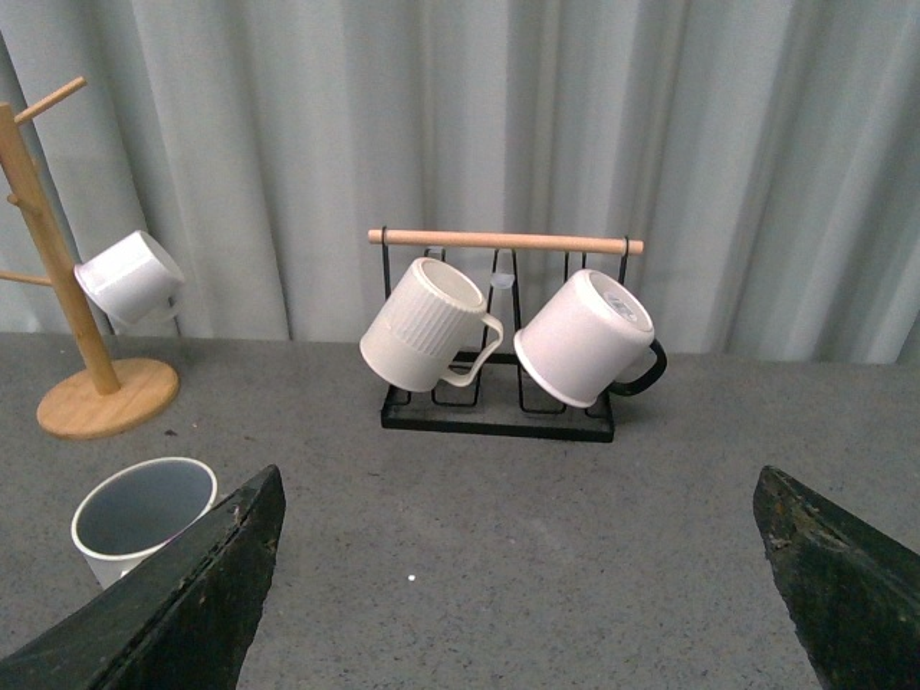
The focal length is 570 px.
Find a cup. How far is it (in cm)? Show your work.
Location: (436, 308)
Edge pixels: (398, 385), (471, 282)
Span in the image = √((471 - 398)² + (385 - 282)²) = 126 px
True span ≈ 11.2 cm
Distance = focal length · true span / span in the image = 570 · 11.2 / 126 = 50.7 cm
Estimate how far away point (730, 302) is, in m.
0.675
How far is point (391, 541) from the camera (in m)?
0.441
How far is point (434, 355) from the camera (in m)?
0.497
